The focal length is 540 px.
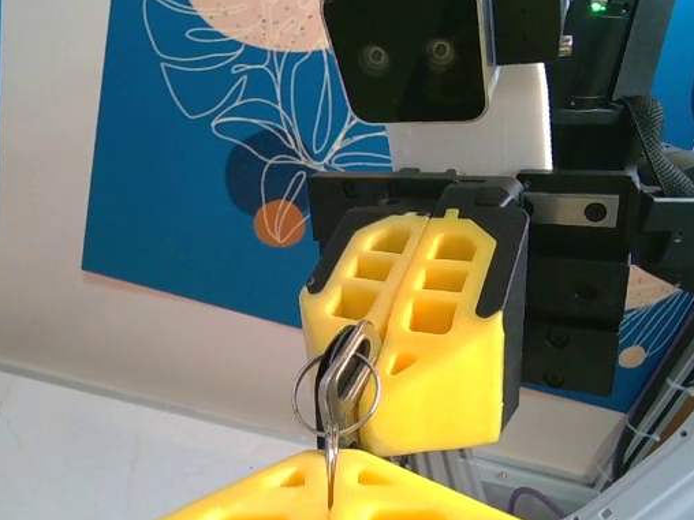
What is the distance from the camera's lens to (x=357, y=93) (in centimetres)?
15.8

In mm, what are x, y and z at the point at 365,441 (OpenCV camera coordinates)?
(4, 39, 113)

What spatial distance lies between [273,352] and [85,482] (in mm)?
274

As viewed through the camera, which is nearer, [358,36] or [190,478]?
[358,36]

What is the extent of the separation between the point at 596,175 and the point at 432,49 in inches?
2.37

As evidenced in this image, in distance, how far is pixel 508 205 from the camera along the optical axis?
14.8cm

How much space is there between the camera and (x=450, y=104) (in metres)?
0.152

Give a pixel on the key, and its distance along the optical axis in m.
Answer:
(355, 356), 0.111 m

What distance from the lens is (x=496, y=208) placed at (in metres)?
0.145

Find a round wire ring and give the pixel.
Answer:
[313,404]

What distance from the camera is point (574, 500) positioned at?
76.3 centimetres

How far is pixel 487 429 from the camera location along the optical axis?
0.410 ft

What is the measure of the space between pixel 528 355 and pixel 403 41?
0.102 meters

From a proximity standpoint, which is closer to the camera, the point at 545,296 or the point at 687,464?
the point at 545,296

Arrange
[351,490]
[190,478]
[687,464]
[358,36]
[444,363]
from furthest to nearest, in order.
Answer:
[190,478] > [687,464] > [358,36] > [444,363] > [351,490]

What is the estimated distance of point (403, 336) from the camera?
0.393 feet

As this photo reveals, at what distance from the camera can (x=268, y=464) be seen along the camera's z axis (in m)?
0.641

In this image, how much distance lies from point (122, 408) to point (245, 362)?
0.545ft

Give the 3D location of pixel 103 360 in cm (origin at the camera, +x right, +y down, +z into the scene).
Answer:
(-33.7, 14.0, 72.2)
